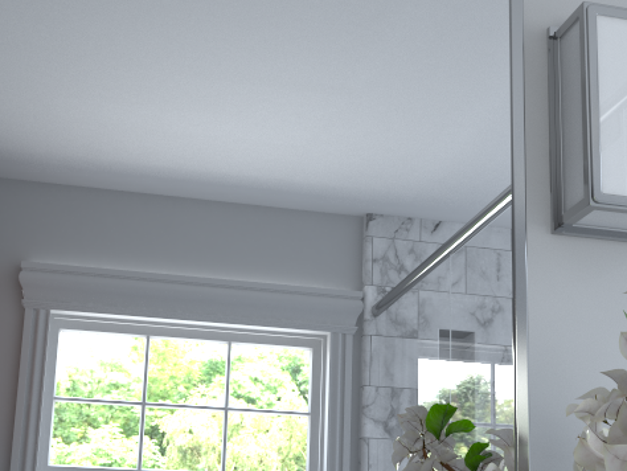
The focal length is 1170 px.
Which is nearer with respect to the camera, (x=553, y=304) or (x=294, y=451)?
(x=294, y=451)

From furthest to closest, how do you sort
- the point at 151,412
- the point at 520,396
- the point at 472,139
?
1. the point at 472,139
2. the point at 520,396
3. the point at 151,412

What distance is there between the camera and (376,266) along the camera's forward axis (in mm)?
1283

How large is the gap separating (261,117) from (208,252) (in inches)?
6.6

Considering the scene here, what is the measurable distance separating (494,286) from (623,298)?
0.18 metres

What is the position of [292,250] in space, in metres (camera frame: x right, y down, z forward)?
(-0.02, 0.02, 1.27)

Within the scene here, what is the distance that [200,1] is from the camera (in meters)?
1.33

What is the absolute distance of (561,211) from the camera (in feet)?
4.49

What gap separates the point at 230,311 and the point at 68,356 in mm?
171

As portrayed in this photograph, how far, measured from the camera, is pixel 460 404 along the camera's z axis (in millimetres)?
1258

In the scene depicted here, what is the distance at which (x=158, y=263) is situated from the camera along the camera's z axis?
4.04 ft

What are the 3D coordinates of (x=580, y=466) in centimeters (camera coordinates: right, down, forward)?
(23, 20, 101)

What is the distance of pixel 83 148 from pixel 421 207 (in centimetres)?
37

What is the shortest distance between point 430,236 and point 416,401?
188mm

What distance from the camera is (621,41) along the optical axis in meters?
1.37

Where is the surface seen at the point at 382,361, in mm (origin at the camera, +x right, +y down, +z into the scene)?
(75, 136, 1252)

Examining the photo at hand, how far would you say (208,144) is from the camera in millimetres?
1281

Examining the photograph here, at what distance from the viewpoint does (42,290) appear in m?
1.20

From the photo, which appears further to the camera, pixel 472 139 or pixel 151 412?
pixel 472 139

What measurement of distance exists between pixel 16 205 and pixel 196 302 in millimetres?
206

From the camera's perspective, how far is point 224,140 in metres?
1.29

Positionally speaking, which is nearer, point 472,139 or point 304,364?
point 304,364

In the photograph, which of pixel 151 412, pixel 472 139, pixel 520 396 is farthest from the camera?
pixel 472 139
